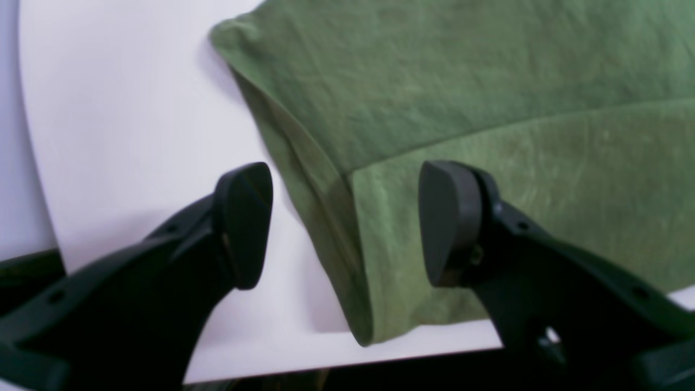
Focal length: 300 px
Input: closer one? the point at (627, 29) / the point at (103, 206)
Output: point at (627, 29)
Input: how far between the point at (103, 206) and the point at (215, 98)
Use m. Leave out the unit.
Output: 0.15
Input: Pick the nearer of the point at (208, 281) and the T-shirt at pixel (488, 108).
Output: point at (208, 281)
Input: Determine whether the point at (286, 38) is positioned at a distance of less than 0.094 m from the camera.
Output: no
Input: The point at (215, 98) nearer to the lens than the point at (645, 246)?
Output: no
